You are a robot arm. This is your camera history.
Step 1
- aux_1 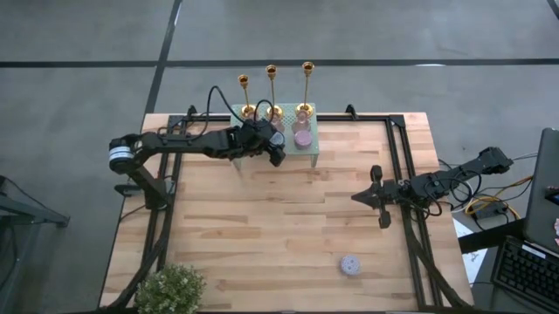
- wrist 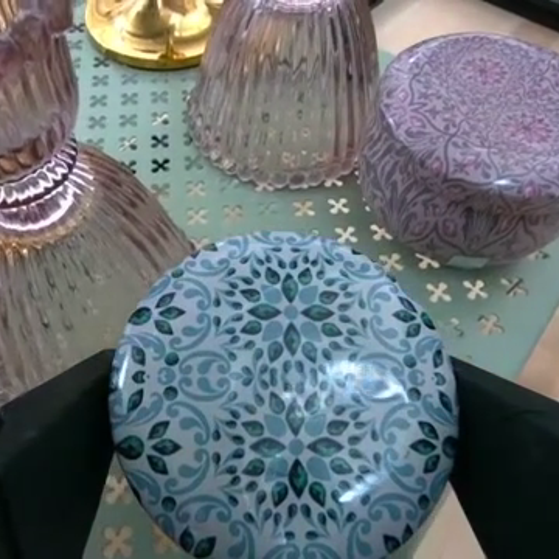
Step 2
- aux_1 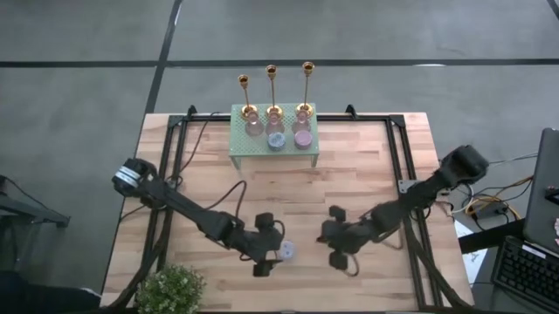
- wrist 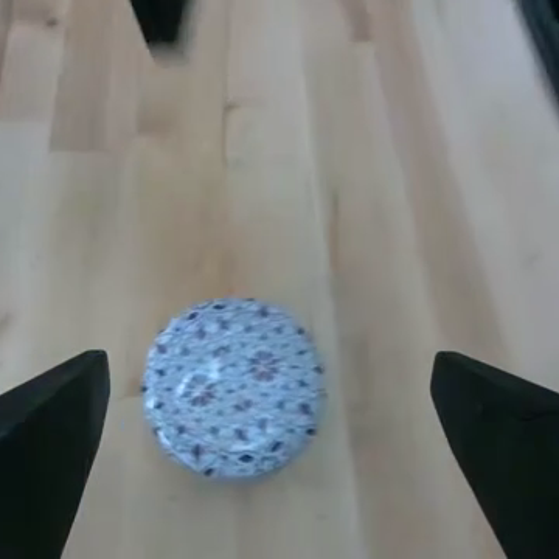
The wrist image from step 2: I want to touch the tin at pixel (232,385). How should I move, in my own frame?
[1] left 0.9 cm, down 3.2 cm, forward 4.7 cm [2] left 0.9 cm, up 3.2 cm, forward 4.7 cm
[1]
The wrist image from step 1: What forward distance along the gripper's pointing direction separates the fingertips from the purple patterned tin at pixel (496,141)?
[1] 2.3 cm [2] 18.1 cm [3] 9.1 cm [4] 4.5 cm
[1]
